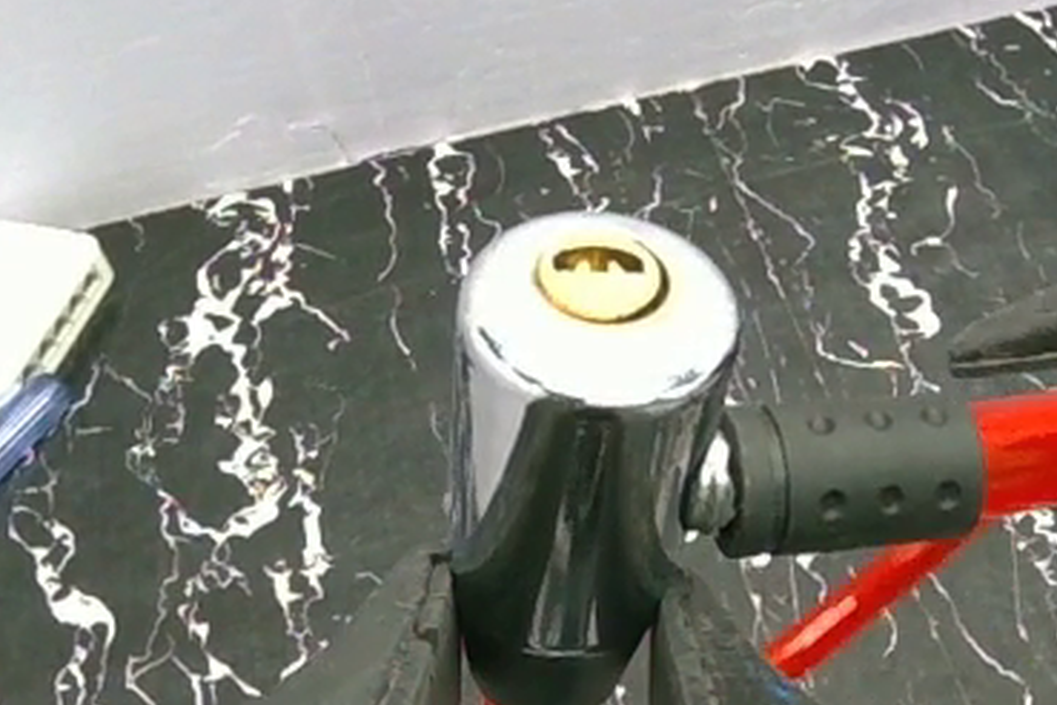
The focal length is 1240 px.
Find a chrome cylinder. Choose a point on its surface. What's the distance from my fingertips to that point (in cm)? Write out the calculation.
Where the fingertips would meet: pixel (556, 584), depth ≈ 14.9 cm
Chrome cylinder: pixel (594, 310), depth ≈ 10.7 cm
Forward = object depth − fingertip depth = 10.7 − 14.9 = -4.2 cm
Right of the fingertips ≈ 0.4 cm
Down from the fingertips ≈ -2.8 cm
Total distance = √(forward² + right² + down²) = √((-4.2)² + 0.4² + (-2.8)²) = 5.1 cm
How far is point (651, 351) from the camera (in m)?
0.106
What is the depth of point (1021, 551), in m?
0.497
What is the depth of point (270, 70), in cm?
61.3
